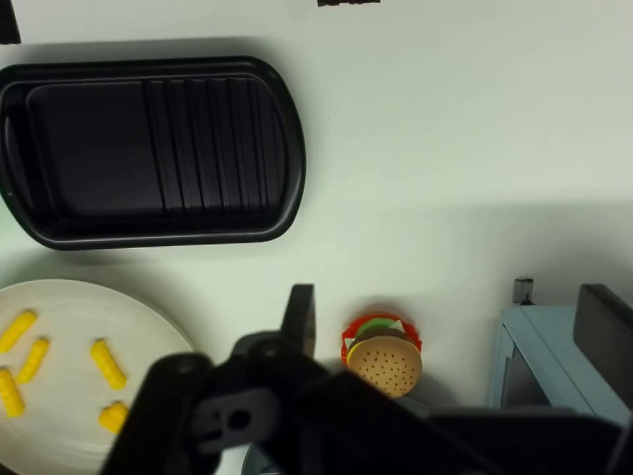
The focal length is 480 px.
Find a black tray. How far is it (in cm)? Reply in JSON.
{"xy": [99, 152], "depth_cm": 41.7}
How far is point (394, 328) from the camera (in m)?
0.456
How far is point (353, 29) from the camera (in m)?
0.387
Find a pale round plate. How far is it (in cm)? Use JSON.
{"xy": [61, 422], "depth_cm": 51.5}
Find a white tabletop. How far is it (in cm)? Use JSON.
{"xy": [426, 152], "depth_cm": 42.3}
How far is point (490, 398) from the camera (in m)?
0.506
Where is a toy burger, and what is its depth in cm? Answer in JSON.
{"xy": [386, 365], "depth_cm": 43.2}
